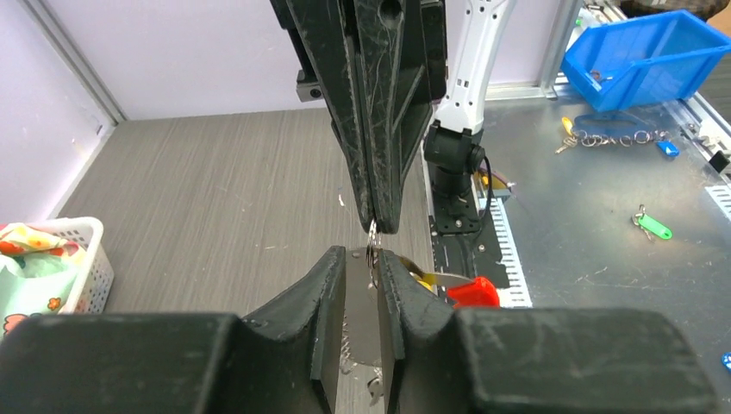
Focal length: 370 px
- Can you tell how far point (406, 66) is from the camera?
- Close to 0.167 meters.
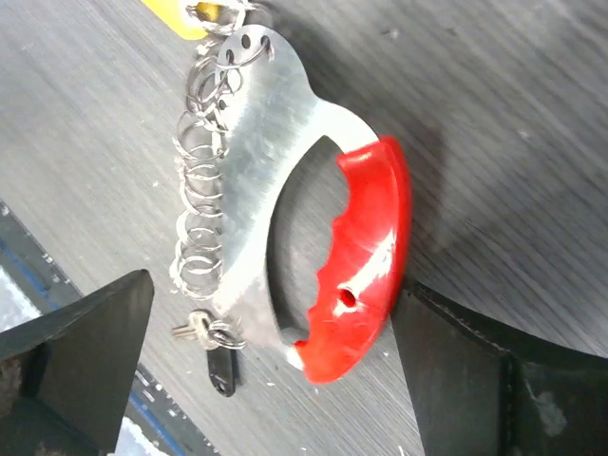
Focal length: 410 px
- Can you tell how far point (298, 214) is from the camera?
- Close to 0.163 meters.
